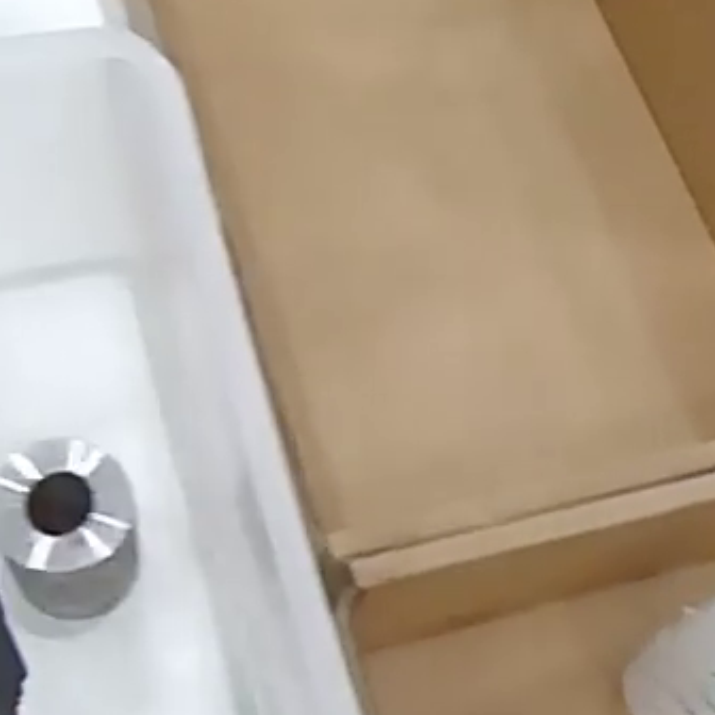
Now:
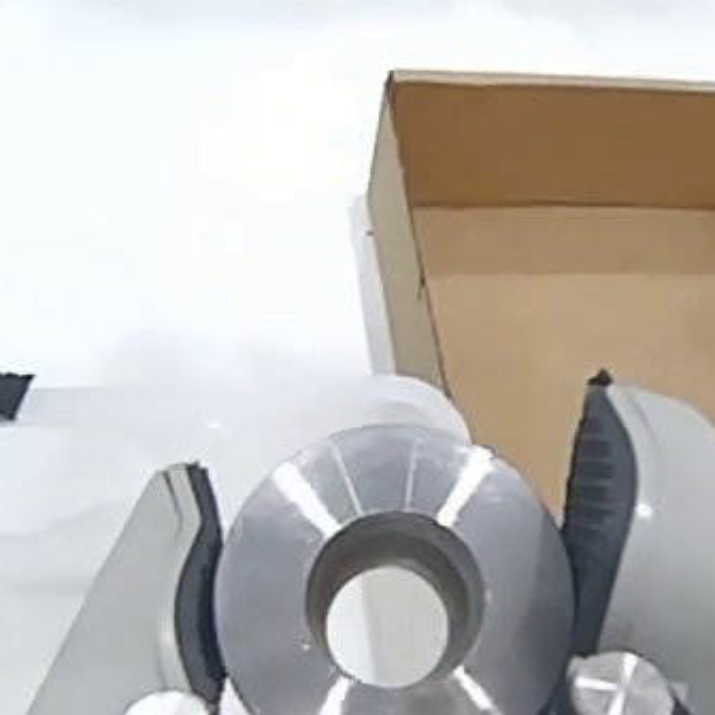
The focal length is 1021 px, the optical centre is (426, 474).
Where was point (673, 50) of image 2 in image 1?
out of view
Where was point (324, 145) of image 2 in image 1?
out of view
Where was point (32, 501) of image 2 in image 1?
out of view
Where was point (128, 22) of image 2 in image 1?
out of view
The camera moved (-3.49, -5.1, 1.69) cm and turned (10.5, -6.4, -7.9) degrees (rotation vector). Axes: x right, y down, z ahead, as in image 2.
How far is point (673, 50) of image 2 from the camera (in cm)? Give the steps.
Same point in image 1: out of view, so can't triangulate
Depth by eye ~ 54.6 cm
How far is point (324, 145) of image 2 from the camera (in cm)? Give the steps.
Same point in image 1: out of view, so can't triangulate
Depth by eye ~ 46.8 cm
